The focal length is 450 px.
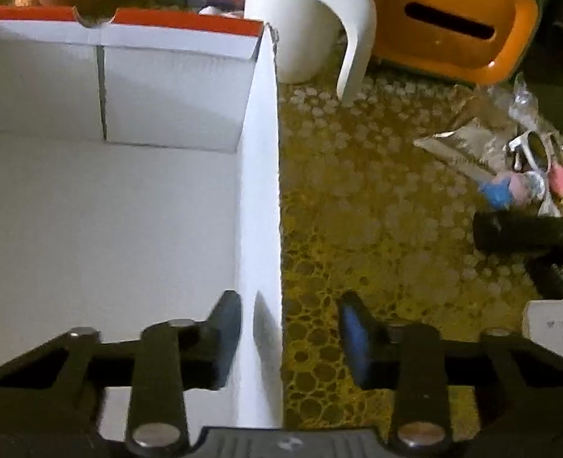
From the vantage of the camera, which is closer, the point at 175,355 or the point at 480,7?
the point at 175,355

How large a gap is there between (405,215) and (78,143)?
244mm

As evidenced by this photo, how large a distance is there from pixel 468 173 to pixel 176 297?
0.263 m

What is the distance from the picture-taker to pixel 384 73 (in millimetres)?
447

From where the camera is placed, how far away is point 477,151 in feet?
1.180

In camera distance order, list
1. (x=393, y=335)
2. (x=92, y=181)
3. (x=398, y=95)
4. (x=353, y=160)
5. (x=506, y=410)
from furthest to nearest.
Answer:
(x=398, y=95)
(x=353, y=160)
(x=92, y=181)
(x=393, y=335)
(x=506, y=410)

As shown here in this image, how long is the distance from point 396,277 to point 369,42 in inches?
7.40

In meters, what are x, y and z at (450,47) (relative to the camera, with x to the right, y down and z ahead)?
(0.173, -0.182, 0.410)

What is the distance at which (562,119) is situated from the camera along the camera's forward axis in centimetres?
164.4

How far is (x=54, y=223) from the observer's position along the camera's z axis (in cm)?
25.5

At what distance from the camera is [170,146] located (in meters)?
0.310

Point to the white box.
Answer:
(261, 184)

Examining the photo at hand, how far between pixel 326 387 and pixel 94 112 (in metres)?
0.229

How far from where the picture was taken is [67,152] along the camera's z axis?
292 millimetres

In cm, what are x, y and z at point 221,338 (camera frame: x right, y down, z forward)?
(-1.3, 2.4, 9.7)

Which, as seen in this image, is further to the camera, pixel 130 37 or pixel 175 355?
pixel 130 37

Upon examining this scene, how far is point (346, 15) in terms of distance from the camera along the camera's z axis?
1.033ft

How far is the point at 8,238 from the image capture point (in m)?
0.241
